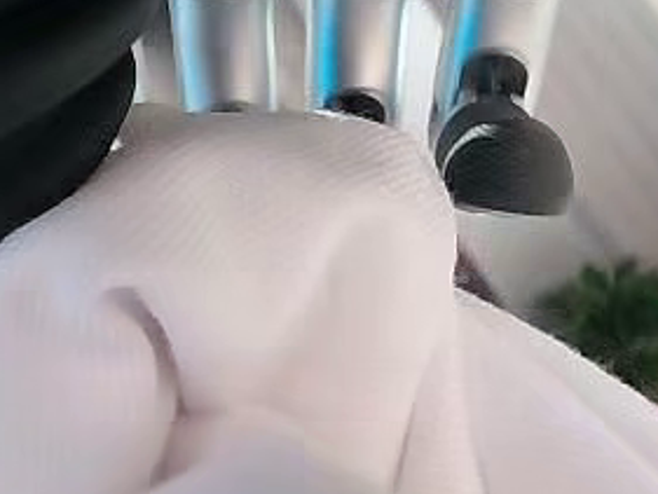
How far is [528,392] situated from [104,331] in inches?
1.91

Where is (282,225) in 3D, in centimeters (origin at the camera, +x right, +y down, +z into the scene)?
(-0.4, -0.2, 6.8)

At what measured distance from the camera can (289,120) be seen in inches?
2.95

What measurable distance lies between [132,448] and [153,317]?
0.012m

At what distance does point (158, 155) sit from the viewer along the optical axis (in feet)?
0.226

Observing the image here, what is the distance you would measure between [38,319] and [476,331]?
5.0 cm

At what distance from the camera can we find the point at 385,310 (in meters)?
0.072

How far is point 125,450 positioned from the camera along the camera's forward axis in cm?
6.4

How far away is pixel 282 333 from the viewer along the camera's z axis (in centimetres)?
6.8

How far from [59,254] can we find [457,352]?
0.141 feet

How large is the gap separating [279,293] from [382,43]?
87 mm

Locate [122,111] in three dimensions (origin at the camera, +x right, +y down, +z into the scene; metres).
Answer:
(-0.020, -0.013, 0.069)

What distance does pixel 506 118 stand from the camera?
15.7 cm

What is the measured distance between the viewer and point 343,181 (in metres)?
0.072

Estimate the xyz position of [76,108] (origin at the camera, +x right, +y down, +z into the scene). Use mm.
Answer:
(-22, -12, 62)

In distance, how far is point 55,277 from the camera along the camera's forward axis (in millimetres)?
62

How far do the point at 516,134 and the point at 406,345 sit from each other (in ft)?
0.324

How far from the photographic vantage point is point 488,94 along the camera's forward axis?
0.154 meters
